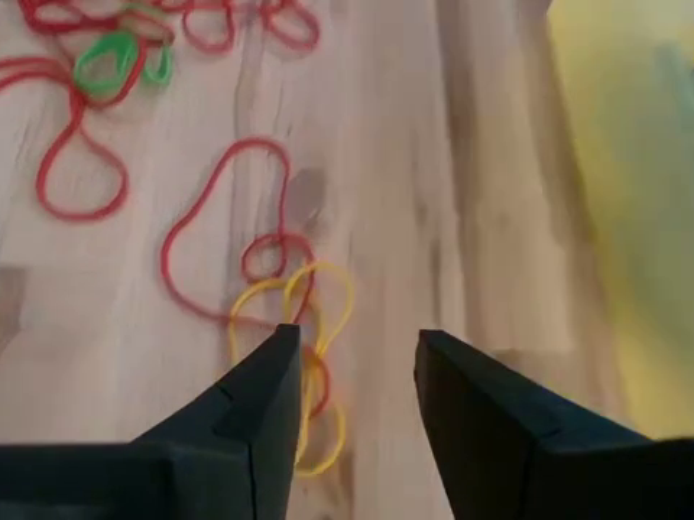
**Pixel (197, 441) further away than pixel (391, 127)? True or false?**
false

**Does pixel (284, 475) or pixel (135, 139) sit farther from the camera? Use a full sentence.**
Measured from the camera, the farther of pixel (284, 475) and pixel (135, 139) is pixel (135, 139).

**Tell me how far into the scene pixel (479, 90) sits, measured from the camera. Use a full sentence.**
In camera coordinates, pixel (479, 90) has a depth of 23 cm.

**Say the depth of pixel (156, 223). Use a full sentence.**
The photo places pixel (156, 223) at a depth of 18 cm.

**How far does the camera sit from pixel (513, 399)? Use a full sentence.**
Pixel (513, 399) sits 7 cm from the camera.

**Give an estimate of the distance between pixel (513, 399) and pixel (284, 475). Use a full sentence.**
The actual distance between pixel (513, 399) and pixel (284, 475) is close to 4 cm.

